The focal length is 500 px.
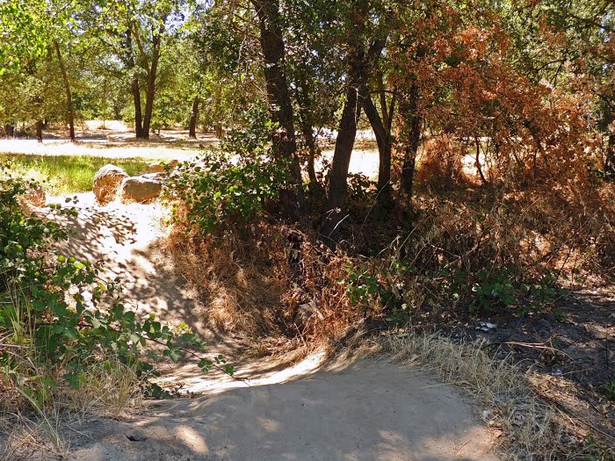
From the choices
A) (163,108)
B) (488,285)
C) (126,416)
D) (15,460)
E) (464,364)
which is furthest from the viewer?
(163,108)

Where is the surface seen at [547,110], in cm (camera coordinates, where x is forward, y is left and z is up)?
(637, -320, 160)

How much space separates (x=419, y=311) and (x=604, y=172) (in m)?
3.72

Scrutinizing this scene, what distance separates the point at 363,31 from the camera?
6.40 metres

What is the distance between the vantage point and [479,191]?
8.17m

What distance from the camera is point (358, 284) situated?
5534 mm

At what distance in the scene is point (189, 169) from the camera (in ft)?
26.4

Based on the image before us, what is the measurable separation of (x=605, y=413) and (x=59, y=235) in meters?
5.18

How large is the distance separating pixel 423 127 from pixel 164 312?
4.67 metres

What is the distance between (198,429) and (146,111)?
82.1ft

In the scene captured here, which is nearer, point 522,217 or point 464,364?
point 464,364

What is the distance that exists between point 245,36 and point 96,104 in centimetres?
3506

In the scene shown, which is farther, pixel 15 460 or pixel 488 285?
pixel 488 285

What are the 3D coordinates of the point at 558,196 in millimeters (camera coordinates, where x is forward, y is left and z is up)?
(6656, -3458, 471)

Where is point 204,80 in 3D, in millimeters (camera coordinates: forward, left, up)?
(7642, 1553, 2289)

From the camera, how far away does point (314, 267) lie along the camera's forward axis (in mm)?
6965

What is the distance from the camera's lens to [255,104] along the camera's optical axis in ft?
24.5

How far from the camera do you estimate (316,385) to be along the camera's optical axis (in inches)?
161

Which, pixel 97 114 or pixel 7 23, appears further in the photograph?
pixel 97 114

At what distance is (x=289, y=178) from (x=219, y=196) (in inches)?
42.3

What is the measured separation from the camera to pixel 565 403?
3.42 metres

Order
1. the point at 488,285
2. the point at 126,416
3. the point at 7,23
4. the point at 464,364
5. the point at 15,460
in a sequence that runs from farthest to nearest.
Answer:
the point at 7,23, the point at 488,285, the point at 464,364, the point at 126,416, the point at 15,460

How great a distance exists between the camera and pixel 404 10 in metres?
6.39
